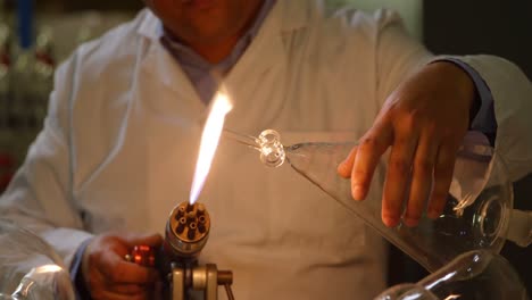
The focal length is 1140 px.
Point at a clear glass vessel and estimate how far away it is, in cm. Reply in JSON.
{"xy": [431, 236], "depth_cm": 113.4}
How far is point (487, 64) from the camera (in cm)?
129.4
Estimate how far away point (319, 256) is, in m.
1.55
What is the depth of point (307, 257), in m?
1.55
